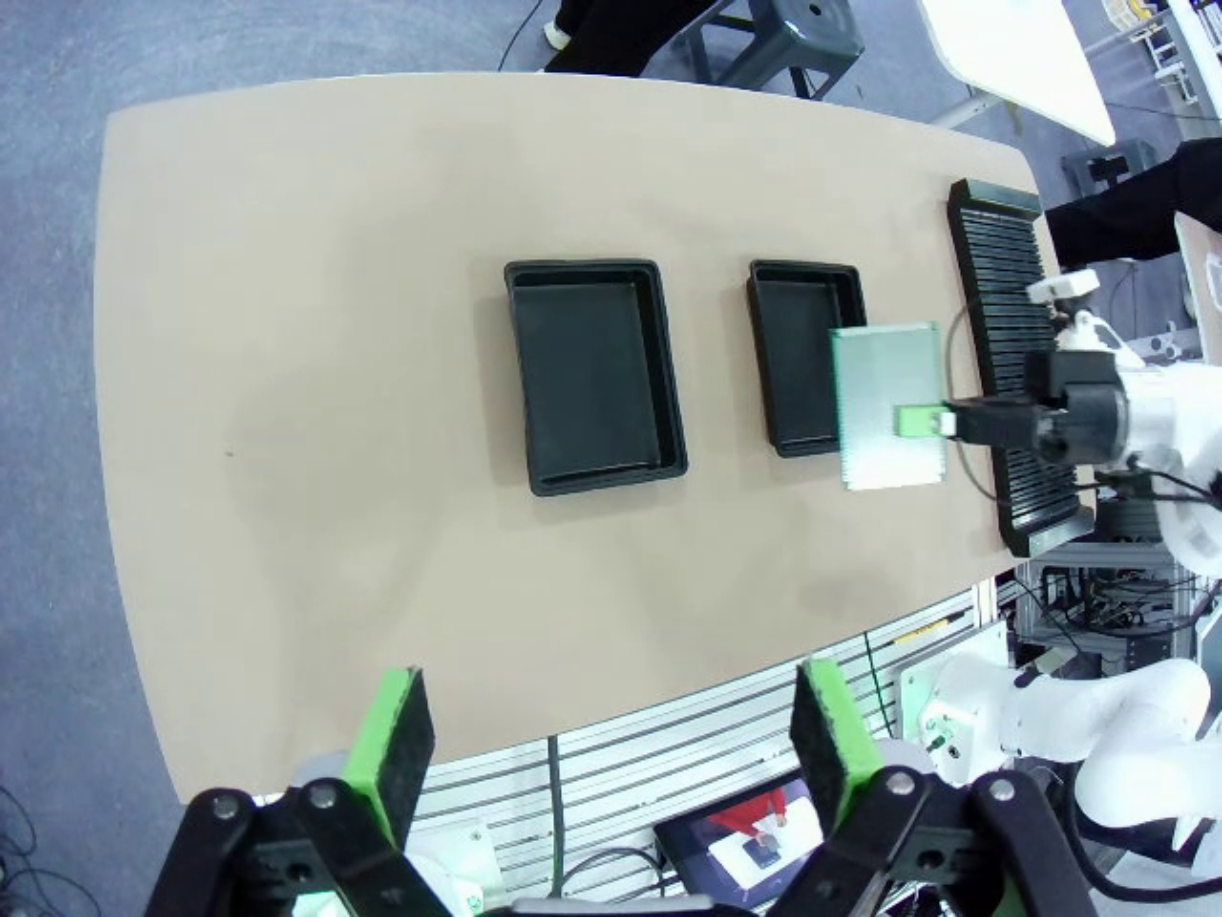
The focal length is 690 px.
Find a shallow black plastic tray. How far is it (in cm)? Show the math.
Position in the image: (604, 428)
Opposite edges: (578, 263), (610, 486)
Apparent size = √((610 − 578)² + (486 − 263)²) = 225 px
Actual size ≈ 18.9 cm
Distance = focal length × actual size ÷ apparent size = 690 × 18.9 ÷ 225 = 58.0 cm
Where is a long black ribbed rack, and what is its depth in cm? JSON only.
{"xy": [1041, 514], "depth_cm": 77.7}
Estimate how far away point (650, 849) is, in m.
0.734
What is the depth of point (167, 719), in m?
0.444
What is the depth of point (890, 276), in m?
0.722
